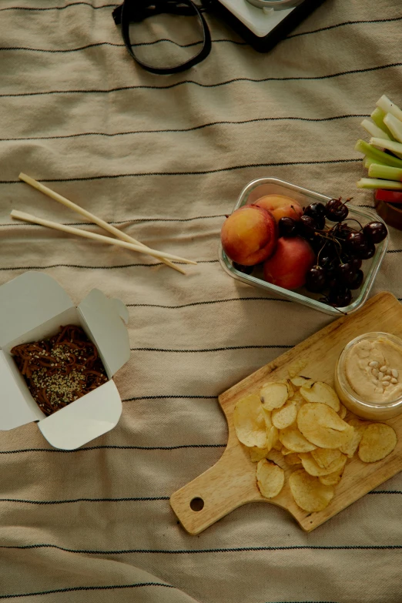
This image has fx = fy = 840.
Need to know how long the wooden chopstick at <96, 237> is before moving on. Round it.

approx. 23 cm

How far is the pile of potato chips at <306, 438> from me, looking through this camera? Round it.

approx. 91 cm

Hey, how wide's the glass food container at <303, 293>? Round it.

approx. 13 cm

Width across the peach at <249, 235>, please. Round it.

approx. 6 cm

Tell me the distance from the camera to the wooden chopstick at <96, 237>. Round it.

approx. 100 cm

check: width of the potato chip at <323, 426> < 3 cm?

no

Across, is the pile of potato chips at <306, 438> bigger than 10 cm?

yes

